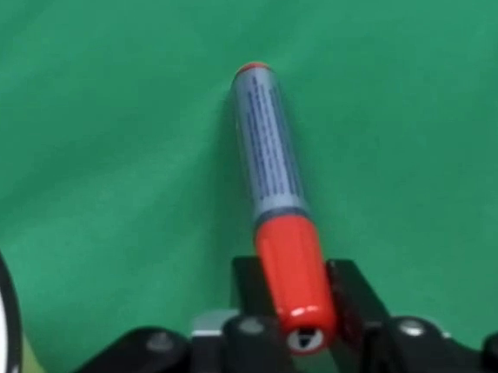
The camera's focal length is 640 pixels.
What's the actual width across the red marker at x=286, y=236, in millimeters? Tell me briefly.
The width of the red marker at x=286, y=236 is 16mm.
